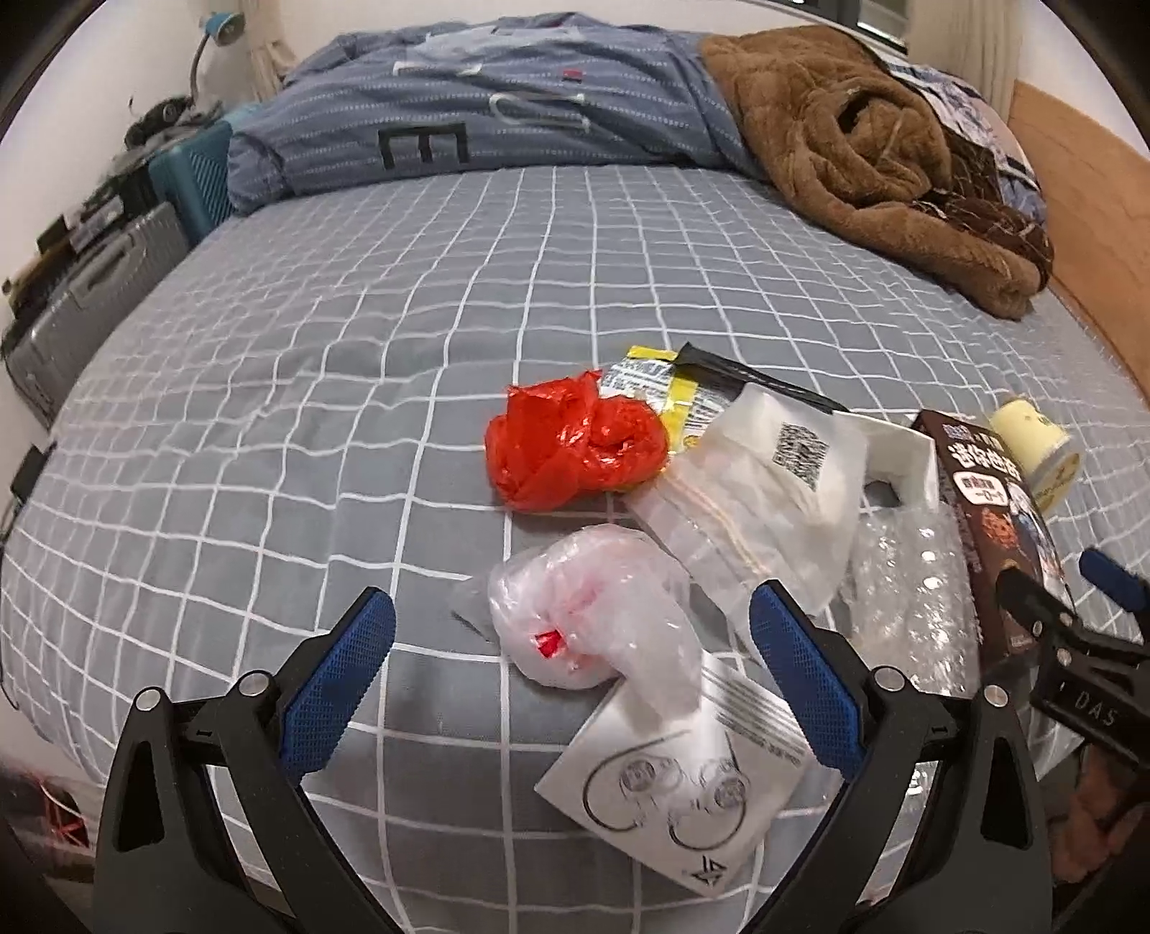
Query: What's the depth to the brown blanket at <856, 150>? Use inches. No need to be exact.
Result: 17 in
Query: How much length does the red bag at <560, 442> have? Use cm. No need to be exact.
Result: 7 cm
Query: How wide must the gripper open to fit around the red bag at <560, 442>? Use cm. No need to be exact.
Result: 5 cm
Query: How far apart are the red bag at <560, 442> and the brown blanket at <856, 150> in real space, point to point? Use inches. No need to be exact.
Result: 28 in
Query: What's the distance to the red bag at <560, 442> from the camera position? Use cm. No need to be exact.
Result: 17 cm
